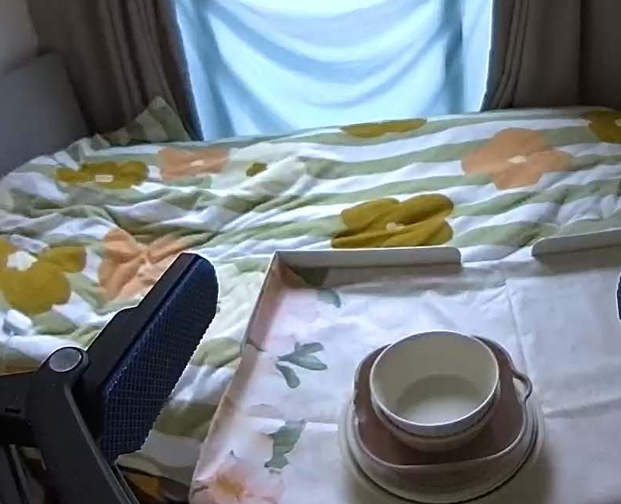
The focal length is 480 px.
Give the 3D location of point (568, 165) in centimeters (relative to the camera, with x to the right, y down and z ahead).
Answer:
(70.5, -21.8, 116.5)

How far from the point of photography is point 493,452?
14.77 inches

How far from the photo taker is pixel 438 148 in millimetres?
1337

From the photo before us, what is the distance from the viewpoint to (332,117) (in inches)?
70.26

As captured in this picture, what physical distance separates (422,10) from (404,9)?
2.73 inches

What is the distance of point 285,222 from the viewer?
1.177m

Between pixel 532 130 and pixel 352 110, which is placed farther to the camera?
pixel 352 110

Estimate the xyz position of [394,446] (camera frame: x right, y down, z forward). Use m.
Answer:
(0.062, 0.172, 0.390)

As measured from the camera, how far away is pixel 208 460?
0.483 metres

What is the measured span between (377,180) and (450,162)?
0.714 ft

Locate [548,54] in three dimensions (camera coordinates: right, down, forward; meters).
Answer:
(0.813, -0.666, 1.398)

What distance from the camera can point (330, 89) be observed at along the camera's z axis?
172.9 centimetres

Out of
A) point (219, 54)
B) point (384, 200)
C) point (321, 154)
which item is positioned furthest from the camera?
point (219, 54)

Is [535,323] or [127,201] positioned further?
[127,201]

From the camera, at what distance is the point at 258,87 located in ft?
5.774

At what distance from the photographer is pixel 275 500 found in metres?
0.444

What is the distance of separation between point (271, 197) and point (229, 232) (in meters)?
0.164

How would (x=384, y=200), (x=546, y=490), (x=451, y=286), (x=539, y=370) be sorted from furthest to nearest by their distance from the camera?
(x=384, y=200) > (x=451, y=286) > (x=539, y=370) > (x=546, y=490)

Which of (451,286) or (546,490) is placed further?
(451,286)

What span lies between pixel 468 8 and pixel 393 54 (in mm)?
332

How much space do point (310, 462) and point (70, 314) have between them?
65.7 centimetres

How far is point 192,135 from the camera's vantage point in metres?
1.862

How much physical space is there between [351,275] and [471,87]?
4.170 feet
